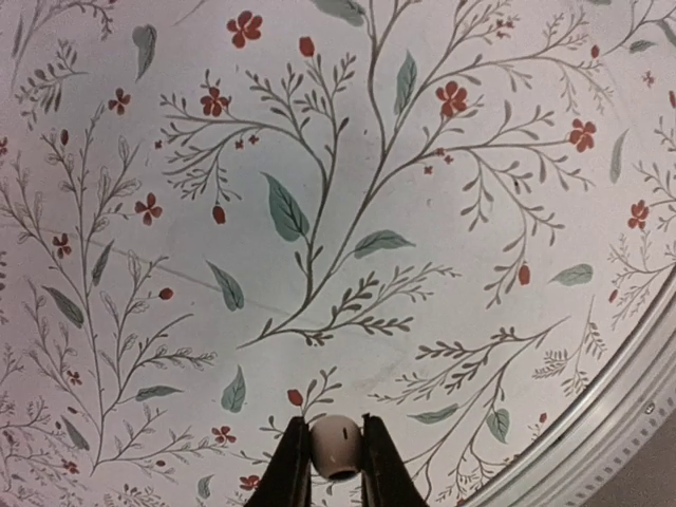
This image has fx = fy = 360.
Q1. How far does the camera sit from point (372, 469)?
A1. 0.066 m or so.

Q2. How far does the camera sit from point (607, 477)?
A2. 0.209 m or so.

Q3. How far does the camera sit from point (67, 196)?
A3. 0.151 m or so.

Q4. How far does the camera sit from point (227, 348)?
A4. 0.171 m or so.

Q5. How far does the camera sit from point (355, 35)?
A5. 0.136 m or so.

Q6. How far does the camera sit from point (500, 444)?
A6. 0.190 m or so.

